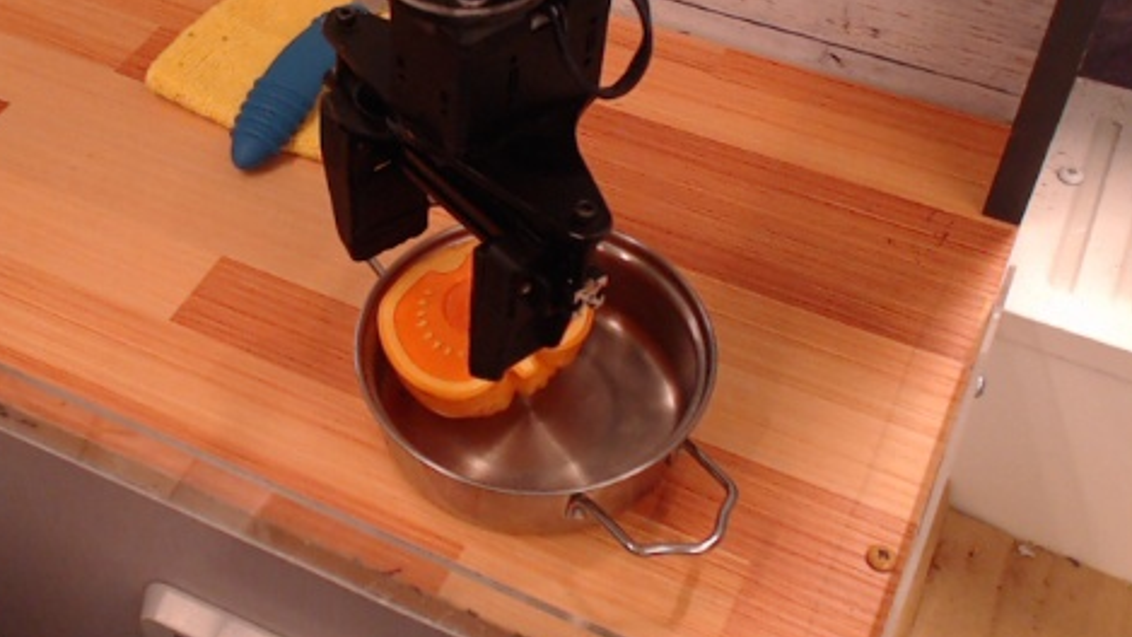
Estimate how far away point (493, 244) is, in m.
0.34
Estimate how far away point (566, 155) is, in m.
0.34
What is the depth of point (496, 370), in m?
0.37
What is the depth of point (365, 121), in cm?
37.9
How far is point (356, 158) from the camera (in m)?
0.38
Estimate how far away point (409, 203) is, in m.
0.41
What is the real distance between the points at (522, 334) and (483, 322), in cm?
2.1
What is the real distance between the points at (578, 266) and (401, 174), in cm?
7.8
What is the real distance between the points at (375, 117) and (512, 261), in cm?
6.4
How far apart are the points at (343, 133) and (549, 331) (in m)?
0.07
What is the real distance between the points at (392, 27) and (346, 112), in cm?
4.2
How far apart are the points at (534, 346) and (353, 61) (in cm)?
8.8
